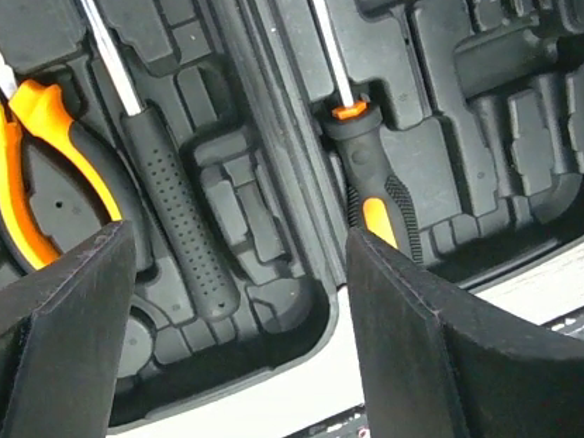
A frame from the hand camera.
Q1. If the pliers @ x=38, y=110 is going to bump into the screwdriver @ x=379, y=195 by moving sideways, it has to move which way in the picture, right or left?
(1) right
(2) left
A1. (1) right

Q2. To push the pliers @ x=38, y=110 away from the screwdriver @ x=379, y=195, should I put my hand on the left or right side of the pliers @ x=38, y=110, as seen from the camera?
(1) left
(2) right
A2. (2) right

